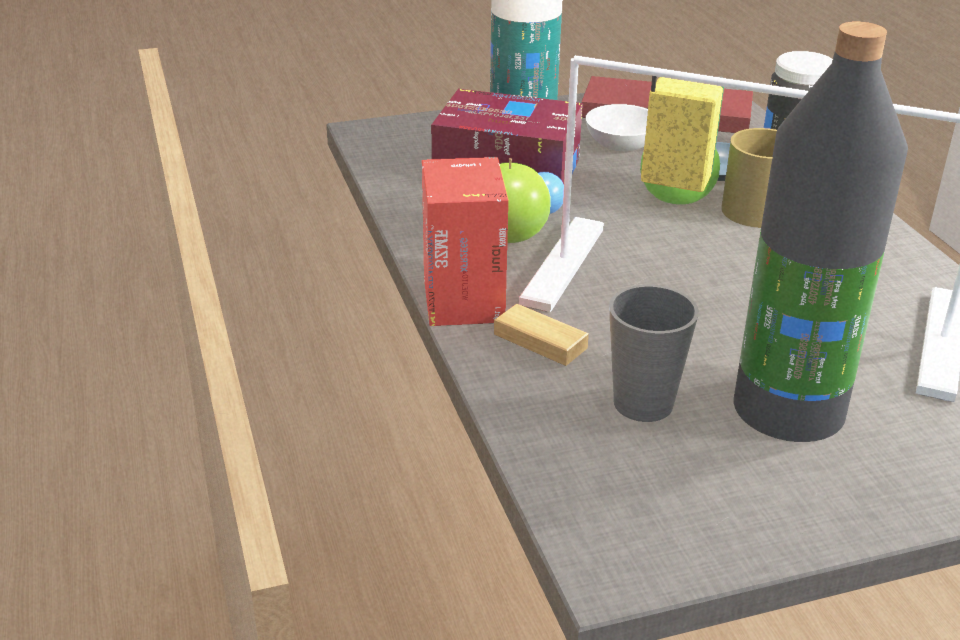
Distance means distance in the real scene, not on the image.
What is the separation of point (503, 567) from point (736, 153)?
762 mm

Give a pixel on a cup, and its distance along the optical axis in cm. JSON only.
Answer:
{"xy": [649, 352], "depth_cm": 88.1}

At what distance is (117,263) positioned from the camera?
2364 mm

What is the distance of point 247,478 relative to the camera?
0.708 m

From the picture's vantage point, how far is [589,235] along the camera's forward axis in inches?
45.17

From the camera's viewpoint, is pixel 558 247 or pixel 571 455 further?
pixel 558 247

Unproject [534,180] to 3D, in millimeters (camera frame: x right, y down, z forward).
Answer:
(52, -132, 1123)

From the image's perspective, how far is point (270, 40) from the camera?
11.156 feet

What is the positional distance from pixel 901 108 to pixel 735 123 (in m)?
0.451

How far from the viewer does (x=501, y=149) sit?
121.8cm

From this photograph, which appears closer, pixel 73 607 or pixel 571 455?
pixel 571 455

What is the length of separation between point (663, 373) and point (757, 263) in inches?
4.24

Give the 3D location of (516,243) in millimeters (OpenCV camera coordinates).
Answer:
(36, -75, 1157)

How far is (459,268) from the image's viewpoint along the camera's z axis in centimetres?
100.5

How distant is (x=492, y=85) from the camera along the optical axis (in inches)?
51.52

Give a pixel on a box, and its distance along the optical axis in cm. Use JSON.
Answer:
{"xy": [506, 130], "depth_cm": 121.3}

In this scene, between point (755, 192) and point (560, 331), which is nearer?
point (560, 331)

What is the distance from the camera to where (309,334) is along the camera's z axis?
2163mm

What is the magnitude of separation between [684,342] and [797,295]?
0.091 meters
